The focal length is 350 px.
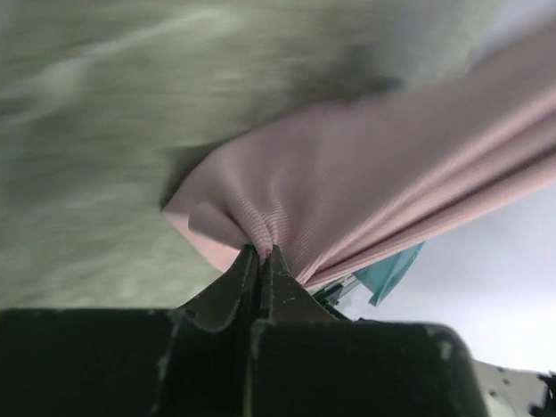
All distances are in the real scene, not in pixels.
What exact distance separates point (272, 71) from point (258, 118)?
33 mm

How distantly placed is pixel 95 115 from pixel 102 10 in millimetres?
44

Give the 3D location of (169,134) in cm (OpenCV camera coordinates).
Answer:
(-6.1, -4.1, 19.7)

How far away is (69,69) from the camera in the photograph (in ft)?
0.46

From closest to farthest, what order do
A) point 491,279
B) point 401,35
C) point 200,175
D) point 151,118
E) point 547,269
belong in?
point 151,118 < point 200,175 < point 401,35 < point 547,269 < point 491,279

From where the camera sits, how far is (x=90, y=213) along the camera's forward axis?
0.590 ft

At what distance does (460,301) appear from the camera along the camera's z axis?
74.7 cm

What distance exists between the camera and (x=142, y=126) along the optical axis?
7.09 inches

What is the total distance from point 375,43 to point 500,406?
427mm

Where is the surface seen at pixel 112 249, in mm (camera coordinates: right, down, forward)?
(-96, 24, 202)

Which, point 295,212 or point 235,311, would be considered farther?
point 295,212

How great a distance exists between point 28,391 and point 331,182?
0.18 m

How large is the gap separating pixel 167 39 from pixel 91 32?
0.122 feet

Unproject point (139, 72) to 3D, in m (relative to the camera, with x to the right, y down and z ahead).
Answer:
(-0.066, -0.065, 0.165)

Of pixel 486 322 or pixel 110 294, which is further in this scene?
pixel 486 322

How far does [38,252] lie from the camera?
16.8 cm

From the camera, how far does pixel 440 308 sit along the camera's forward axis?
2.534 ft

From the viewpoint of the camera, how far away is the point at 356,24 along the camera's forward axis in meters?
0.29

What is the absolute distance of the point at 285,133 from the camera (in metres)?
0.26

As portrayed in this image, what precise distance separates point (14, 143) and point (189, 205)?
9.0cm

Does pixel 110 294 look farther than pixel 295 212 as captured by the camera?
Yes

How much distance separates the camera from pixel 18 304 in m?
0.17

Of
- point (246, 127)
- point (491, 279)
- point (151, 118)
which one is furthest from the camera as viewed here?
point (491, 279)
